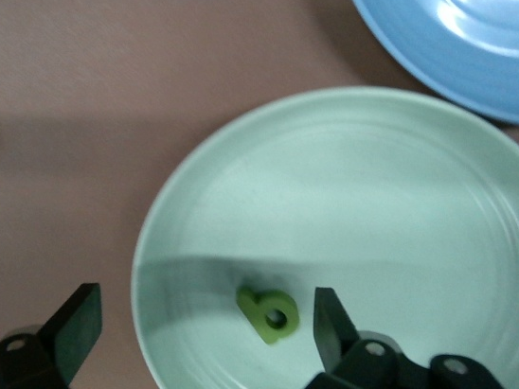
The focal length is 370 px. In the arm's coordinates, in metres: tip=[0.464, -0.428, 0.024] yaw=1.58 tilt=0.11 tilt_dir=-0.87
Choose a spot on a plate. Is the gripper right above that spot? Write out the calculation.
Plate: at (383, 195)
Going straight down, the gripper lands at: (215, 277)
Offset right in the picture ≈ 0.081 m
Offset up in the picture ≈ 0.044 m
Picture right, in the arm's axes = (cos(yaw), sin(yaw)) = (cos(1.58), sin(1.58)) = (-0.009, 1.000)
Picture up, in the arm's axes = (-sin(yaw), cos(yaw)) = (-1.000, -0.009)
Move = offset right * picture right + offset up * picture up = 0.081 * (-0.009, 1.000) + 0.044 * (-1.000, -0.009) = (-0.045, 0.081) m
New position = tip + move = (0.464, -0.428) + (-0.045, 0.081) = (0.419, -0.347) m
Length of the move = sqrt((-0.045)^2 + 0.081^2) = 0.093 m
Lined up (within 0.02 m)? 0.093 >= 0.02, so no
